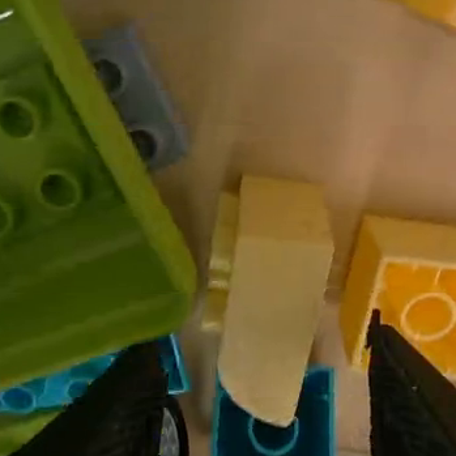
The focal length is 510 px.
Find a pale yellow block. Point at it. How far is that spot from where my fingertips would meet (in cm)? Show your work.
Where the fingertips would meet: pixel (266, 357), depth ≈ 9.5 cm
Pale yellow block: pixel (285, 244), depth ≈ 10.0 cm
Ahead = object depth - fingertip depth = 10.0 - 9.5 = 0.5 cm
Right of the fingertips ≈ 0.4 cm
Down from the fingertips ≈ -2.0 cm
Distance = √(ahead² + right² + down²) = √(0.5² + 0.4² + (-2.0)²) = 2.1 cm
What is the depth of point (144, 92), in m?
0.113
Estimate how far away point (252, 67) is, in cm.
11.9
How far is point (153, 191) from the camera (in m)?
0.095
